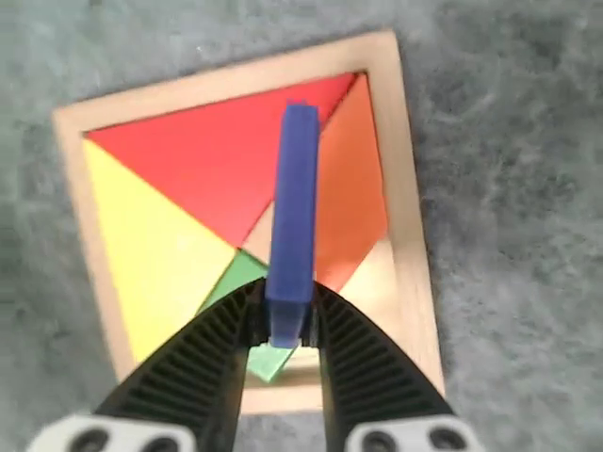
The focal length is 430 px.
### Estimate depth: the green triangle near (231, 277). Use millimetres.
159 millimetres

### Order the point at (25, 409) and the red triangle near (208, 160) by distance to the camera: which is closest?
the red triangle near (208, 160)

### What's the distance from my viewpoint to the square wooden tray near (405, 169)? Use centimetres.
14.0 centimetres

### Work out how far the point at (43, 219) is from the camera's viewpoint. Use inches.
7.4 inches

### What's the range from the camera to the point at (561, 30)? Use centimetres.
12.7 centimetres

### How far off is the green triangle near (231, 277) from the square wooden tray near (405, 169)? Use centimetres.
7.3 centimetres

